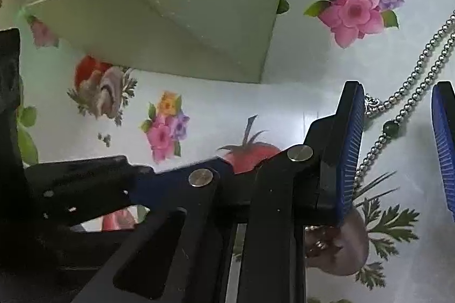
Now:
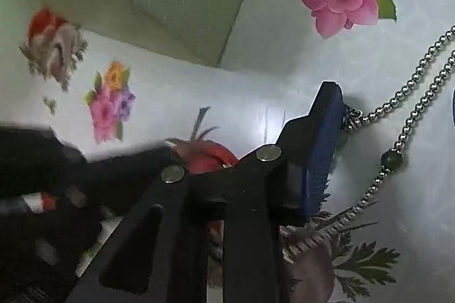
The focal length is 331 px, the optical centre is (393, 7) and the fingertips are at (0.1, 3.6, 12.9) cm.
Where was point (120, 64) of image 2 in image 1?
[172, 93]
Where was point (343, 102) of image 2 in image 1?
[364, 95]
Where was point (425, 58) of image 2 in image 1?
[423, 54]
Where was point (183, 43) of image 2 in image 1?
[232, 66]
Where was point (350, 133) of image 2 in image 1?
[370, 118]
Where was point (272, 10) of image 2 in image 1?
[298, 32]
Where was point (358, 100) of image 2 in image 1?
[375, 91]
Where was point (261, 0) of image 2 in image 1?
[288, 25]
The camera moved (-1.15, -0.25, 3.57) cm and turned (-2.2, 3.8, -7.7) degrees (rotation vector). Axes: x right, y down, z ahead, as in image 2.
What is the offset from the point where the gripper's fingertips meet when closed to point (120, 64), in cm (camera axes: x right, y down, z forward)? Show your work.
Match in image 1: (172, 93)
Lens distortion: too large to triangulate
Depth ≈ 14.9 cm
Right of the camera ≈ -16.7 cm
Down from the camera ≈ 3.5 cm
From the fingertips = (right, down, depth) − fingertips = (-16.7, 3.5, 14.9) − (0.1, 3.6, 12.9) = (-16.8, -0.1, 2.0) cm
Is that point where the fingertips would close? no
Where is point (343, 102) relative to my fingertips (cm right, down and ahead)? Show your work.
Match in image 1: (364, 95)
Lens distortion: small
Without the rotation = (364, 95) rotated by (2.2, -3.8, 7.7) degrees = (331, 76)
Disparity in y = 76 − 102 = -26 px
Pixels from centre = 76 − 7 = 69 px
Depth = (focal length × move down − pixels from centre × move ahead) / disparity = (331 × (-0.25) − 69 × 3.57) / (-26) = (-82.75 − 246.33) / (-26) = -329.08 / (-26) = 12.7 cm
Right of the camera ≈ -2.0 cm
Down from the camera ≈ 3.8 cm
From the fingertips = (right, down, depth) − fingertips = (-2.0, 3.8, 12.7) − (0.1, 3.6, 12.9) = (-2.1, 0.2, -0.2) cm
Is that point where the fingertips would close? maybe
